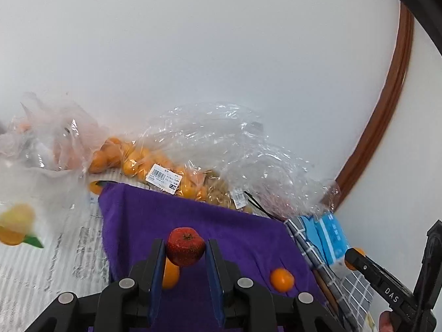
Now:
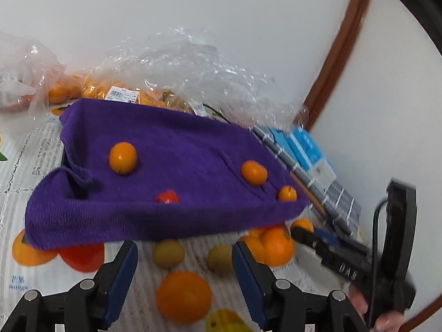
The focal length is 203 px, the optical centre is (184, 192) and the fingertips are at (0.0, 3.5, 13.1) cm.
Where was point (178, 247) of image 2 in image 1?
out of view
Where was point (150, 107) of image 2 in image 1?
[193, 202]
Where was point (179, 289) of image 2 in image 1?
out of view
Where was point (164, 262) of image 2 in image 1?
out of view
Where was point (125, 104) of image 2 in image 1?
[168, 195]
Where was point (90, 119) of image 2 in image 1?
[132, 210]
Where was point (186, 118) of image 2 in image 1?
[227, 214]
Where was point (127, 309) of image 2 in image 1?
out of view
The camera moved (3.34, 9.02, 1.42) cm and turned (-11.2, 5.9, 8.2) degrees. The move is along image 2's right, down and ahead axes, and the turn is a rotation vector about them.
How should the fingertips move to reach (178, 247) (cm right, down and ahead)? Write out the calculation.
In image 1: out of view, so can't triangulate
Depth by eye ≈ 16.0 cm
Right of the camera = (x − centre x) × depth / focal length = (178 − 184) × 16.0 / 203 = -0.5 cm
Down from the camera = (y − centre y) × depth / focal length = (247 − 192) × 16.0 / 203 = 4.3 cm
Offset = (right, down, depth) − fingertips = (-0.5, 4.3, 16.0) − (0.0, 3.5, 13.1) = (-0.5, 0.8, 2.9) cm
Would closing now pinch that exact spot? no
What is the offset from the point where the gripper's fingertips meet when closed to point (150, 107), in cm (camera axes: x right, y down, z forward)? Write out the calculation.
In image 1: (193, 202)
Lens distortion: too large to triangulate
Depth by eye ≈ 30.2 cm
Right of the camera ≈ -5.4 cm
Down from the camera ≈ -13.6 cm
Offset = (right, down, depth) − fingertips = (-5.4, -13.6, 30.2) − (0.0, 3.5, 13.1) = (-5.4, -17.1, 17.1) cm
Would closing now pinch that exact spot? no
